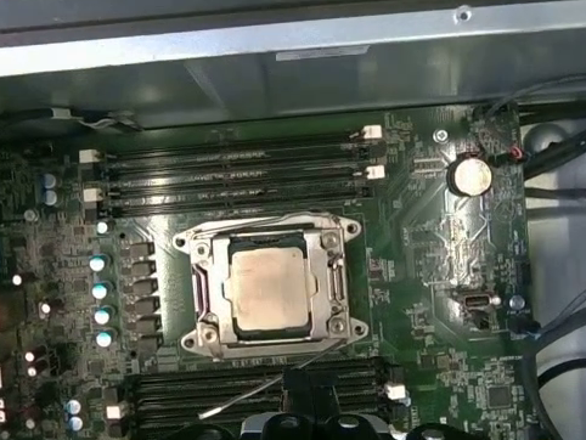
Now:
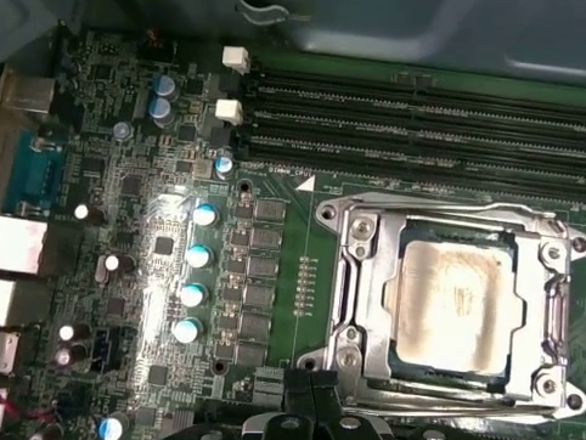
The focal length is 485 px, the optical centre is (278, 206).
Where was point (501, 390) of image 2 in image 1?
[308, 334]
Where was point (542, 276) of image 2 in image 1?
[325, 257]
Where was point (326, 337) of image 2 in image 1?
[194, 323]
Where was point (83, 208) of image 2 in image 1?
[17, 277]
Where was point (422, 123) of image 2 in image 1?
[233, 166]
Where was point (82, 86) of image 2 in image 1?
out of view
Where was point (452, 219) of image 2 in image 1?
[262, 230]
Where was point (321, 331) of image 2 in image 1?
[191, 320]
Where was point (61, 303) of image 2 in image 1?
[23, 336]
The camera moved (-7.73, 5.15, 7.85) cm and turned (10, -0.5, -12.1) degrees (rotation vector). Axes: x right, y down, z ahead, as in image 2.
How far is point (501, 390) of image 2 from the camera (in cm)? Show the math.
Match in image 1: (308, 334)
Lens distortion: small
Without the rotation = (308, 334) rotated by (-10, 0.5, 12.1) degrees = (276, 434)
Disparity in x = 276 - 501 = -225 px
Pixels from centre = 276 - 278 = -2 px
Depth = (focal length · move right - pixels from centre · move ahead) / disparity = (485 · (-7.73) - (-2) · 7.85) / (-225) = (-3749.05 - (-15.7)) / (-225) = -3733.35 / (-225) = 16.6 cm
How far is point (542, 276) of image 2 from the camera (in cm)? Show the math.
Match in image 1: (325, 257)
Lens distortion: small
Without the rotation = (325, 257) rotated by (-10, 0.5, 12.1) degrees = (310, 354)
Disparity in x = 310 - 542 = -232 px
Pixels from centre = 310 - 278 = 32 px
Depth = (focal length · move right - pixels from centre · move ahead) / disparity = (485 · (-7.73) - 32 · 7.85) / (-232) = (-3749.05 - 251.2) / (-232) = -4000.25 / (-232) = 17.2 cm
